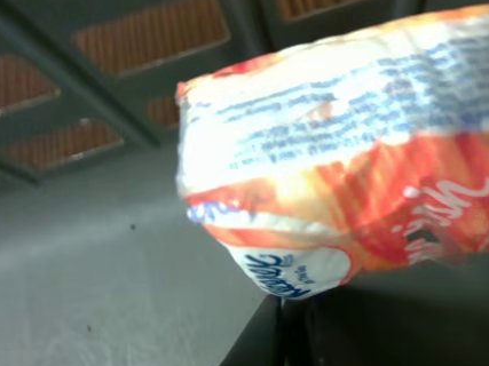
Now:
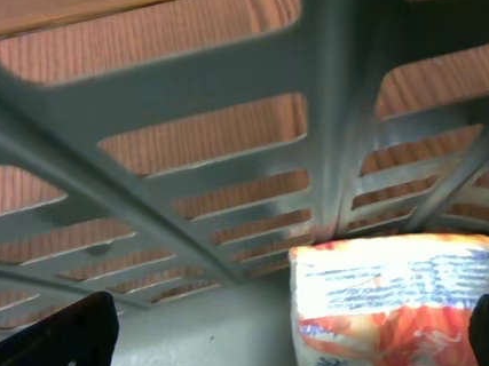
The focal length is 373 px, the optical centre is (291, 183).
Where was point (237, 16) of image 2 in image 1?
out of view
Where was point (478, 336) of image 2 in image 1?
on the gripper
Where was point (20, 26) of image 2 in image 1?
out of view
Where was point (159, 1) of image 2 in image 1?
out of view
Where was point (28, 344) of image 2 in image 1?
on the gripper
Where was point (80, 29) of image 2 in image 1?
out of view
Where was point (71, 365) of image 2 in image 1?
on the gripper
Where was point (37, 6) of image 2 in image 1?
out of view
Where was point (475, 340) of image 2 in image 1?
on the gripper
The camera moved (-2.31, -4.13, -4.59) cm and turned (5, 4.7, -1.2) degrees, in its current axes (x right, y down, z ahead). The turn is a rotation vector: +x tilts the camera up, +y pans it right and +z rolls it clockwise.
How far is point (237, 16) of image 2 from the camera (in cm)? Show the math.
Match in image 1: out of view, so can't triangulate
Depth ~ 24.4 cm
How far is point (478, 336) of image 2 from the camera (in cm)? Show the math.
Match in image 1: it moves with the camera, so can't triangulate
Depth ~ 9.2 cm
